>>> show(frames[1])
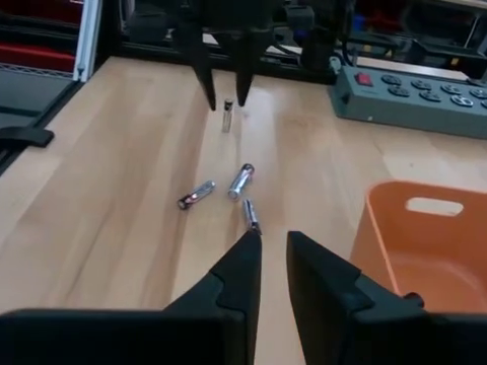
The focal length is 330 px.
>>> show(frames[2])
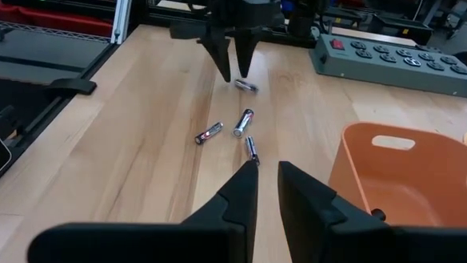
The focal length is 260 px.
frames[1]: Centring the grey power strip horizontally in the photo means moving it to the left.
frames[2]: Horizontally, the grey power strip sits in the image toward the right.
